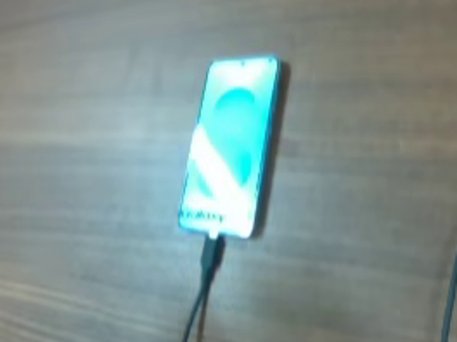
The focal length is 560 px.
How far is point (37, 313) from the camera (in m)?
0.492
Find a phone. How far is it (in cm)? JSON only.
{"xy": [229, 145], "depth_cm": 44.6}
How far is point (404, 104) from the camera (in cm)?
40.5
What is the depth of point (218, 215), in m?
0.433
